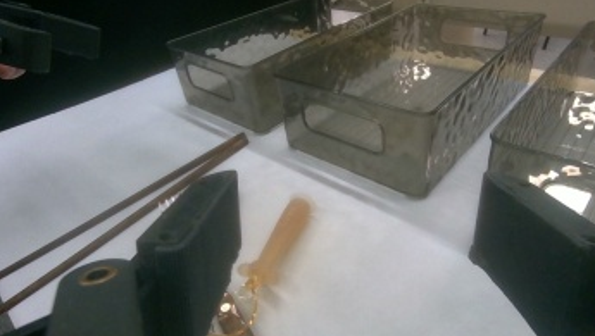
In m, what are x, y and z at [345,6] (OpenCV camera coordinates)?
(0.073, -0.241, 0.554)

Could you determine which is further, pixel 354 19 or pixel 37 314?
pixel 354 19

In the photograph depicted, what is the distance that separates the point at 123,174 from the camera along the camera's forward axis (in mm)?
377

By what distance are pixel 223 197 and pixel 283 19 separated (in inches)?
20.64

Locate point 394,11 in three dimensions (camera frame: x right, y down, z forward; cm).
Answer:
(12.9, -21.0, 49.2)

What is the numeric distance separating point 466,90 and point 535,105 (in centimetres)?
5.4

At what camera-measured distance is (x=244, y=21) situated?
51.5cm

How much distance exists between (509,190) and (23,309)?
0.307 metres

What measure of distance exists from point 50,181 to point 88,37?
16.3 cm

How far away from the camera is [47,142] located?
45.3 cm

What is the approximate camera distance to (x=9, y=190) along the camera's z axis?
1.251 ft

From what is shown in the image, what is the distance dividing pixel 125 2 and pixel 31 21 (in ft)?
1.535

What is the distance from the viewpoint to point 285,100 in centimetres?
33.9

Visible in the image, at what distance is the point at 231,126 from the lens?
0.427 m

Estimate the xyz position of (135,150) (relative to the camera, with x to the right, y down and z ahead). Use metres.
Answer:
(-0.171, -0.018, 0.411)

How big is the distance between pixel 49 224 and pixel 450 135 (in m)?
0.341

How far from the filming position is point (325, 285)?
240mm

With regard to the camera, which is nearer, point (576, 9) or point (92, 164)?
point (92, 164)

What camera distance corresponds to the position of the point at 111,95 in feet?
1.781

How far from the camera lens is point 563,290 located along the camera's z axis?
58 millimetres

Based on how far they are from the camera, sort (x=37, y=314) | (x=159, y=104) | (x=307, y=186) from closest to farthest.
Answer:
1. (x=37, y=314)
2. (x=307, y=186)
3. (x=159, y=104)

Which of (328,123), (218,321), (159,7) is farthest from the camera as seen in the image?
(159,7)

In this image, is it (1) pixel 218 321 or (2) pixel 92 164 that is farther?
(2) pixel 92 164
